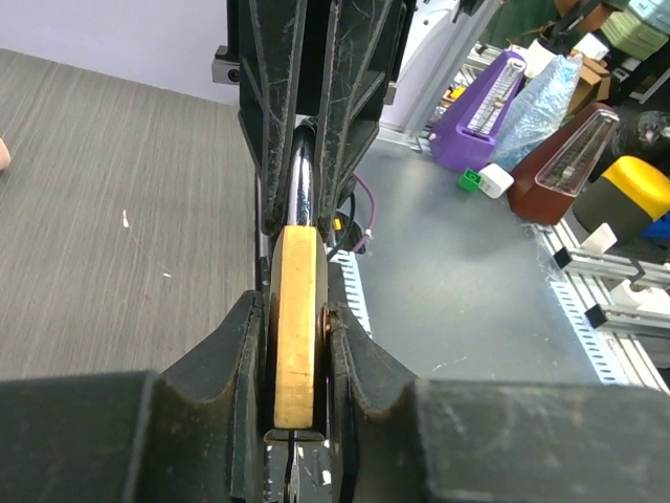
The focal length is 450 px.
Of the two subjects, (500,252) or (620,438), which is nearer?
(620,438)

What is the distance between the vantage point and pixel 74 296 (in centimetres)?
42.3

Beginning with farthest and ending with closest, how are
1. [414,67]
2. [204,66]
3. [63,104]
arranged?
1. [414,67]
2. [204,66]
3. [63,104]

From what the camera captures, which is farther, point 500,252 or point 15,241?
point 500,252

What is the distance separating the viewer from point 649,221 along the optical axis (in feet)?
8.367

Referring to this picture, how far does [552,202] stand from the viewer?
80.2 cm

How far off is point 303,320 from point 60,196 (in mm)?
494

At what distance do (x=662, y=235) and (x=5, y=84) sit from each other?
3.580m

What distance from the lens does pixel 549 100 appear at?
83.2 centimetres

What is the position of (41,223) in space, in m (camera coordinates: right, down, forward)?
(-0.311, -0.029, 0.459)

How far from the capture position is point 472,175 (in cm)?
81.8

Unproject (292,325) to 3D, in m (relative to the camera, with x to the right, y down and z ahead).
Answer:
(-0.010, 0.017, 0.106)

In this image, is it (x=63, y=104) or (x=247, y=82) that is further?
(x=63, y=104)

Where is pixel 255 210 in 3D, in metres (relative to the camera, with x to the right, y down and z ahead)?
(-0.105, -0.054, 0.593)

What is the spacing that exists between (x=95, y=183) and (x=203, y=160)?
147mm

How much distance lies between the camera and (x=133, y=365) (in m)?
0.404

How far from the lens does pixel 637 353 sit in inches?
27.60

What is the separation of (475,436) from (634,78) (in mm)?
4585

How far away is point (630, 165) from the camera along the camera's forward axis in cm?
255.2

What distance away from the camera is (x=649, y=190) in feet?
8.054

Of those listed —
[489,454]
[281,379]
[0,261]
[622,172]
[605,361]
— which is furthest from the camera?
[622,172]

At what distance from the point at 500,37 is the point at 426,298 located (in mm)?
1155

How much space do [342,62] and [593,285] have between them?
77.8 centimetres
